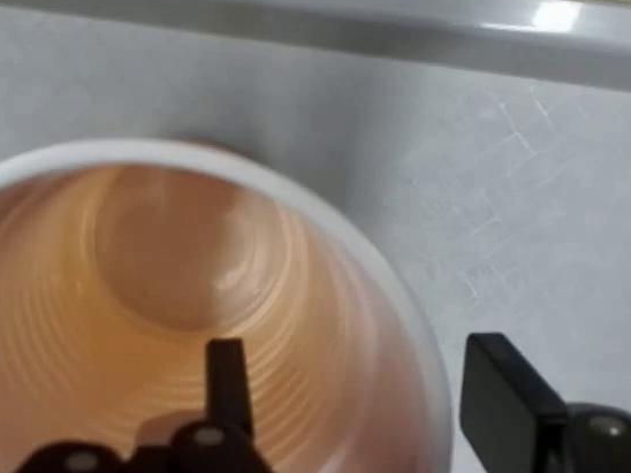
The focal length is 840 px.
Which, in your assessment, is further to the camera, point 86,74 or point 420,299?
point 420,299

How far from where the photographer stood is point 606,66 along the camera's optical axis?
0.227 metres

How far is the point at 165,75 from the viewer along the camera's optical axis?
8.83 inches

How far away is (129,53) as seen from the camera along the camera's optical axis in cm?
22.2

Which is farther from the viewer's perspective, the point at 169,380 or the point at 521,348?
the point at 521,348

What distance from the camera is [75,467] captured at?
0.111m

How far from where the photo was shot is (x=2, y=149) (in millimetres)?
224

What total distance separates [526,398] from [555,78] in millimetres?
119

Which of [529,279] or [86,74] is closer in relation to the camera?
[86,74]

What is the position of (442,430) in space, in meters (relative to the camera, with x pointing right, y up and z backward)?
(0.022, -0.034, -0.148)

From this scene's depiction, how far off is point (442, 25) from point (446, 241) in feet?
0.196

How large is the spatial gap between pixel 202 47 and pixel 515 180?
0.092 meters

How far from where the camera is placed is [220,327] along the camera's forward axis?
23.9cm

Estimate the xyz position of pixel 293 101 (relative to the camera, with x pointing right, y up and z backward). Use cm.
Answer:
(-0.7, 3.6, -22.9)

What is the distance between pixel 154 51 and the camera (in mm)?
222

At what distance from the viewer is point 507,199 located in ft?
0.792

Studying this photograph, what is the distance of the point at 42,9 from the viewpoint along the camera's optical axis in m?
0.216

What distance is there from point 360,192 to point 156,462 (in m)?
0.129

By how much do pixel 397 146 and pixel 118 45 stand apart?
0.080 meters

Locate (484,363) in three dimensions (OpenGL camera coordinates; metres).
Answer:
(0.030, -0.023, -0.158)

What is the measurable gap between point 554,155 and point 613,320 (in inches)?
2.06
